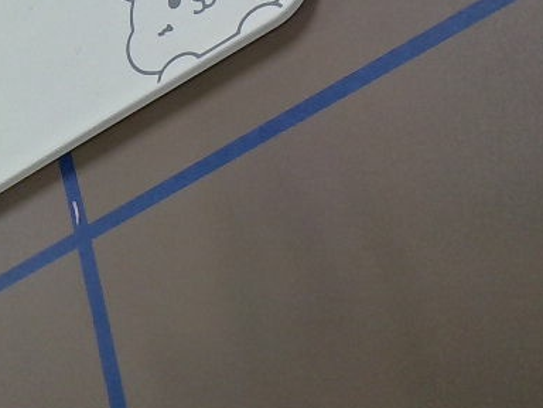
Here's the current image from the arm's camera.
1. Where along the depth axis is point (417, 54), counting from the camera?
I'd say 12 inches.
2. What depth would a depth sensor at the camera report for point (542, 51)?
Looks like 11 inches.
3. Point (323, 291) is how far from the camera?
It's roughly 12 inches from the lens.
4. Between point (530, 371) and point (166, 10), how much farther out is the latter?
Point (166, 10) sits 5 inches further back.
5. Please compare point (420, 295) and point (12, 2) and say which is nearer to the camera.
Point (420, 295), it seems.
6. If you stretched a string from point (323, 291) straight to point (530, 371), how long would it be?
My estimate is 4 inches.
